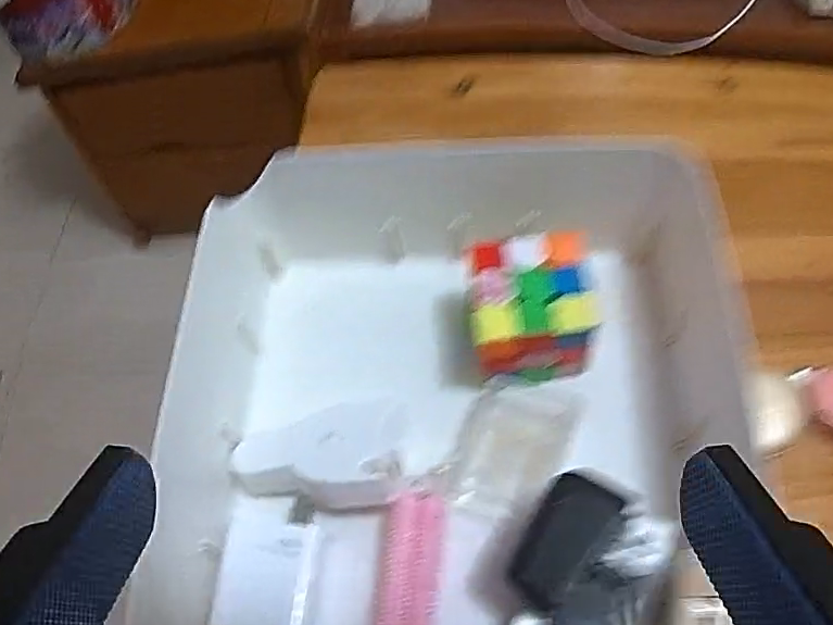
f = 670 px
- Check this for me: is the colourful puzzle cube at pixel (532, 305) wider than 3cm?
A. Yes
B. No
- A
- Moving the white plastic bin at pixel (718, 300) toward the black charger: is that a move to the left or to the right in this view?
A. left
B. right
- A
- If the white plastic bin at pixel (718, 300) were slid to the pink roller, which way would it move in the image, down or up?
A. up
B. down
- B
